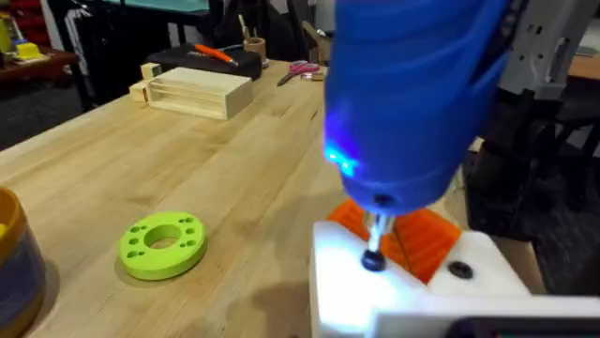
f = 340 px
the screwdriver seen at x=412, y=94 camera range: 9 cm
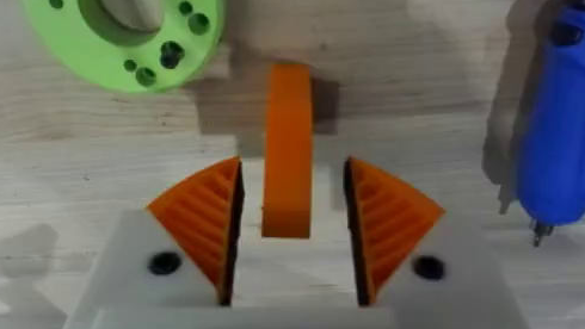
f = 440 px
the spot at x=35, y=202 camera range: 28 cm
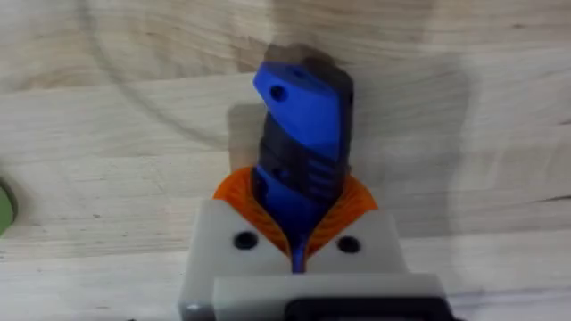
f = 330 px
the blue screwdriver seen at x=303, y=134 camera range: 16 cm
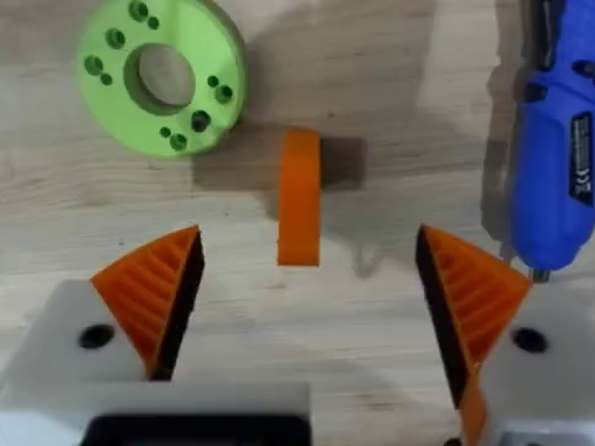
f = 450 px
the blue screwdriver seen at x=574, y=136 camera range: 22 cm
